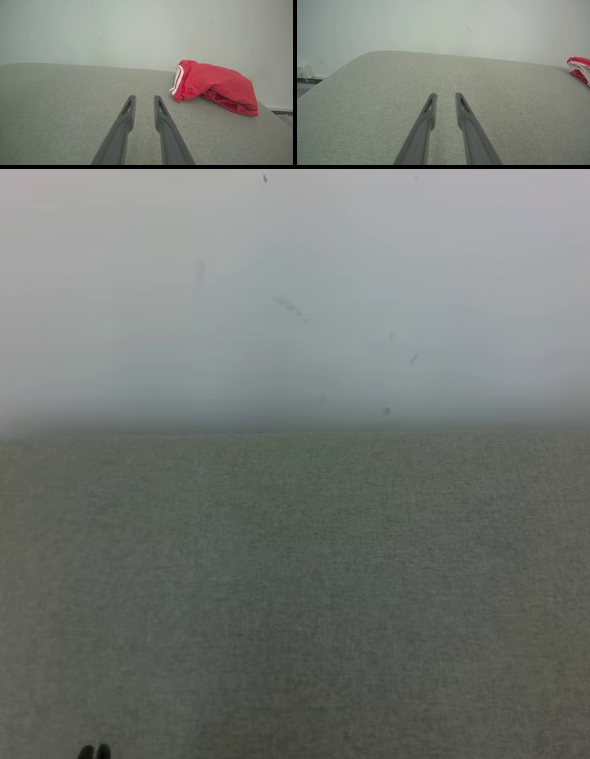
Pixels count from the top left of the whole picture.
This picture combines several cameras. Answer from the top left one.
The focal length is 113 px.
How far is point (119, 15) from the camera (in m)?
0.534
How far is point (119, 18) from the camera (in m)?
0.541
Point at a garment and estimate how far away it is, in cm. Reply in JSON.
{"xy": [217, 87], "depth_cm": 24.3}
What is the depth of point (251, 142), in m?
0.199
